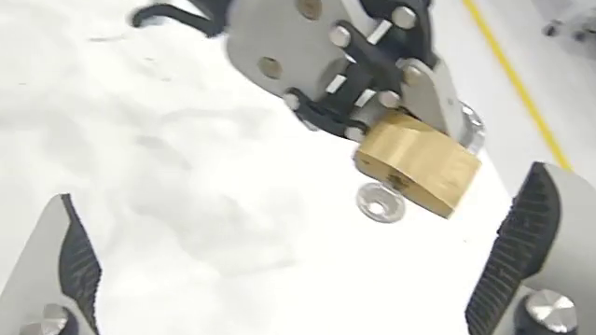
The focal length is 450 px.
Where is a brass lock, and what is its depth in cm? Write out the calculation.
Location: (420, 160)
Opposite edges: (367, 132), (466, 189)
Size in pixels = √((466 − 367)² + (189 − 132)²) = 114 px
Actual size ≈ 4.6 cm
Distance from the camera = focal length × actual size ÷ size in pixels = 450 × 4.6 ÷ 114 = 18.2 cm
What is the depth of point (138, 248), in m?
0.30
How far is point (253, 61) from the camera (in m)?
0.20
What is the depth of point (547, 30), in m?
2.57
